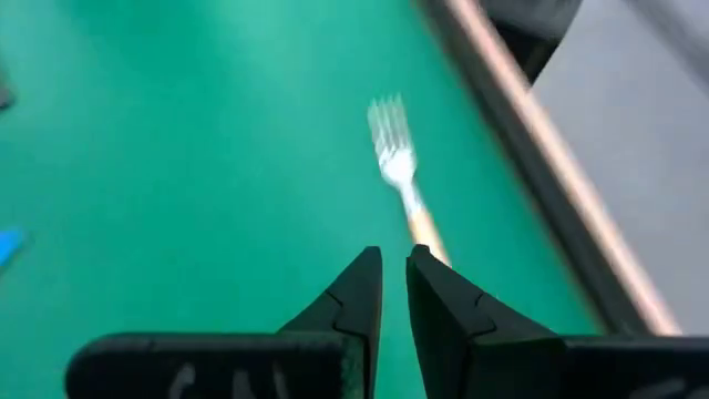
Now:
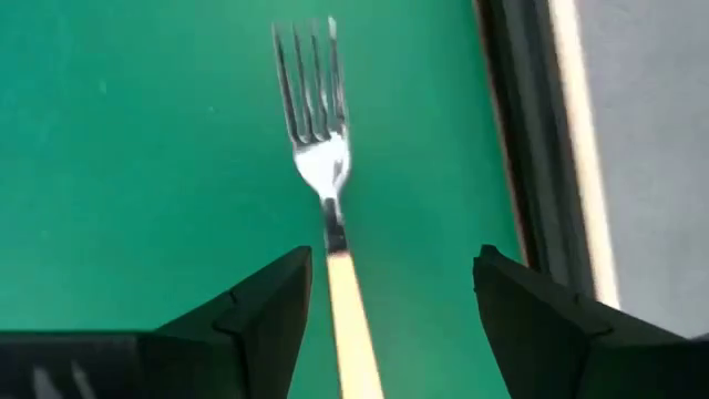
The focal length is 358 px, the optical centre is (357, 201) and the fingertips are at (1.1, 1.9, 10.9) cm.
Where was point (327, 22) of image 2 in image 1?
[396, 99]
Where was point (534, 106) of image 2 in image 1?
[521, 143]
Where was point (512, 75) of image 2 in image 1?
[505, 128]
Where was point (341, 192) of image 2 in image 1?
[414, 178]
